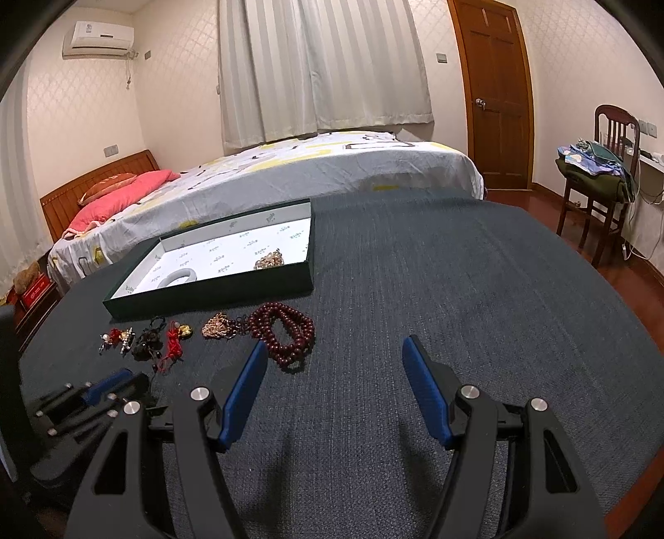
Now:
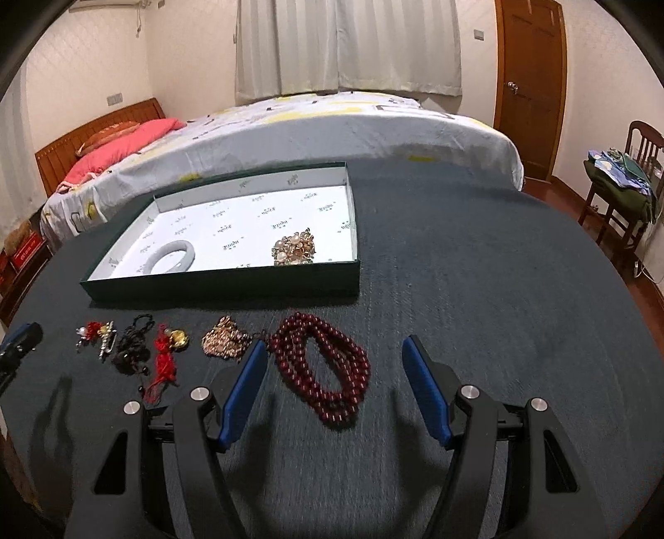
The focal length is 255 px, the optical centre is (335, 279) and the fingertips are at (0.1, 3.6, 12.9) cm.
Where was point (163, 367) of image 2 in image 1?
[172, 347]
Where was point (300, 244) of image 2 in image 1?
[272, 260]
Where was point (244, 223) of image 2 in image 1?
[233, 253]
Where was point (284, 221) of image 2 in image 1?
[263, 248]
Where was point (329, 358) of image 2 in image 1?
[288, 329]
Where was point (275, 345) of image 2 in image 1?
[251, 323]
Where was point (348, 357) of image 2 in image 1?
[301, 326]
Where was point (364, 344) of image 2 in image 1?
[313, 318]
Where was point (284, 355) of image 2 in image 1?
[257, 329]
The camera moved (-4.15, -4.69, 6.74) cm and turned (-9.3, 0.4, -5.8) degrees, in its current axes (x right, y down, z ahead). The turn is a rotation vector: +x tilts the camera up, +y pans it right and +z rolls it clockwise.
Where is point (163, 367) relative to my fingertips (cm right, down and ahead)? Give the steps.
In image 1: (172, 347)
Lens distortion: too large to triangulate
Estimated depth ≈ 14.6 cm
Right of the camera ≈ -12.6 cm
Down from the camera ≈ 6.5 cm
From the fingertips = (right, down, depth) - fingertips = (-12.6, 6.5, 14.6) - (0.1, 3.6, 12.9) = (-12.7, 2.9, 1.7) cm
Would closing now pinch that exact spot? no
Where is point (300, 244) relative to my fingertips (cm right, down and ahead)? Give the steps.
In image 1: (272, 260)
Lens distortion: small
With the camera's turn undone = (272, 260) rotated by (9.3, -0.4, 5.8) degrees = (273, 211)
Shift in y = 211 - 244 = -33 px
Pixels from centre = 211 - 279 = -68 px
Depth = (focal length · move down - pixels from centre · move ahead) / shift = (255 · (-4.69) - (-68) · 6.74) / (-33) = (-1195.95 - (-458.32)) / (-33) = -737.63 / (-33) = 22.4 cm
Right of the camera = (x - centre x) · depth / focal length = (300 - 335) · 22.4 / 255 = -3.1 cm
Down from the camera = (y - centre y) · depth / focal length = (244 - 279) · 22.4 / 255 = -3.1 cm
From the fingertips = (right, down, depth) - fingertips = (-3.1, -3.1, 22.4) - (0.1, 3.6, 12.9) = (-3.2, -6.7, 9.5) cm
Would closing now pinch that exact spot? no
